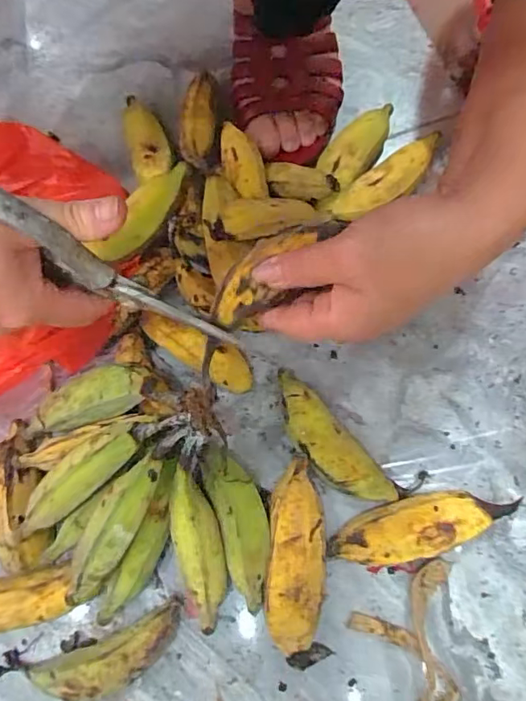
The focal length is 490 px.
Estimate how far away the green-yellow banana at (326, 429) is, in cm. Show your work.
Edge pixels: (278, 372), (392, 501)
Real span ≈ 12.5 cm
Apparent span = √((392 - 278)² + (501 - 372)²) = 172 px
Distance from the camera = focal length × real span / apparent span = 490 × 12.5 / 172 = 35.6 cm
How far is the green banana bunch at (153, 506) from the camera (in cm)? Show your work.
Edge pixels: (109, 365), (109, 620)
Real span ≈ 17.0 cm
Apparent span = 620 - 365 = 255 px
Distance from the camera = focal length × real span / apparent span = 490 × 17.0 / 255 = 32.7 cm
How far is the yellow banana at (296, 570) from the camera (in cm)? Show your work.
Edge pixels: (301, 455), (291, 658)
Real span ≈ 13.7 cm
Apparent span = √((301 - 291)² + (658 - 455)²) = 203 px
Distance from the camera = focal length × real span / apparent span = 490 × 13.7 / 203 = 33.1 cm
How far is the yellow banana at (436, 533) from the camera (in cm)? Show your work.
Edge pixels: (327, 549), (521, 500)
Real span ≈ 13.7 cm
Apparent span = √((521 - 327)² + (549 - 500)²) = 200 px
Distance from the camera = focal length × real span / apparent span = 490 × 13.7 / 200 = 33.6 cm
